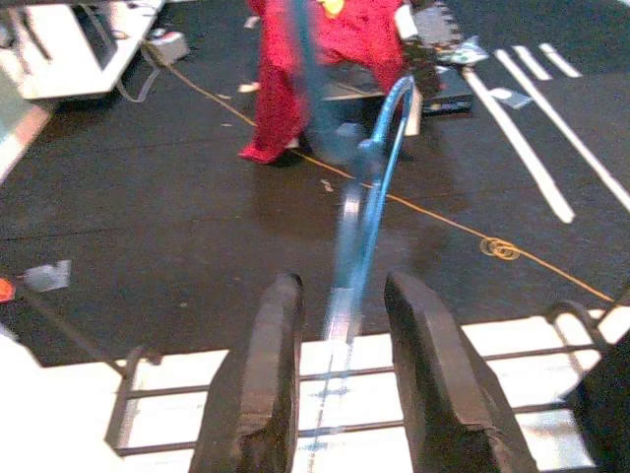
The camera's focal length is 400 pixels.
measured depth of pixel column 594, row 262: 1040 millimetres
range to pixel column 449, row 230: 1146 millimetres
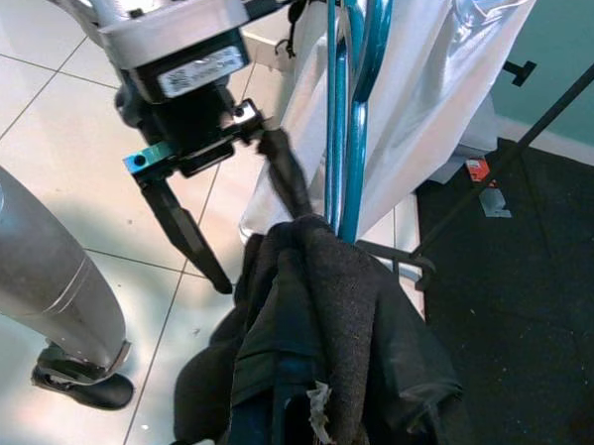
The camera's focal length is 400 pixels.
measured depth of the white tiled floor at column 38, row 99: 1101 millimetres
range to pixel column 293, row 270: 85 millimetres
